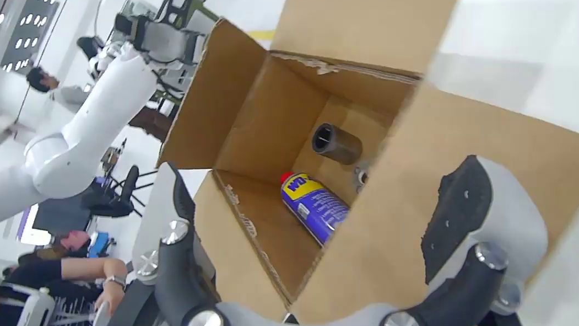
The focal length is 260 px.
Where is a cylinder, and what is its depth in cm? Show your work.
Position in the image: (333, 143)
Opposite edges: (314, 133), (359, 156)
Size in pixels = √((359 − 314)² + (156 − 133)²) = 51 px
Physical size ≈ 8.3 cm
Depth = focal length × physical size / size in pixels = 260 × 8.3 / 51 = 42.3 cm
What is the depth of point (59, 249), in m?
3.285
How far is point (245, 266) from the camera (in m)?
0.301
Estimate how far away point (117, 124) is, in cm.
48.7
